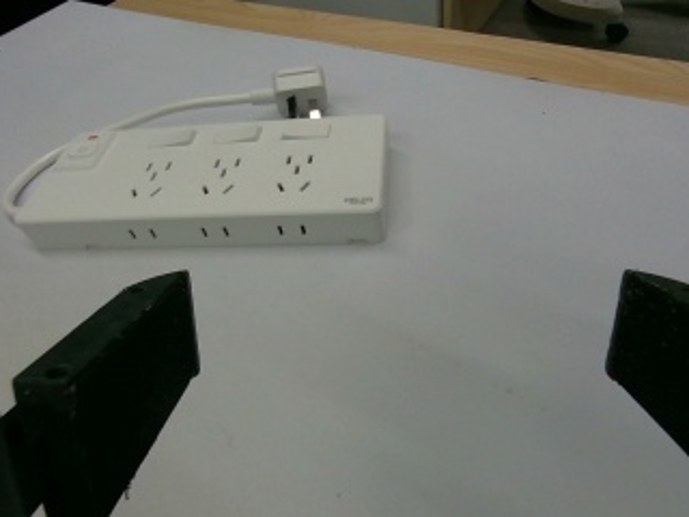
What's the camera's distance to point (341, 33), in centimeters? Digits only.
47.2
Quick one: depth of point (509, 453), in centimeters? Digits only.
17.6
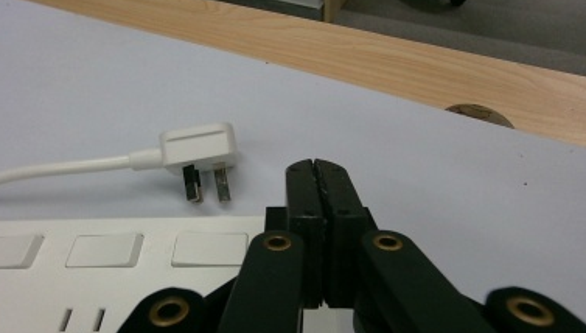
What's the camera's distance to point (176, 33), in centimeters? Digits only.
31.7
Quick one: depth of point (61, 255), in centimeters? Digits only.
13.5
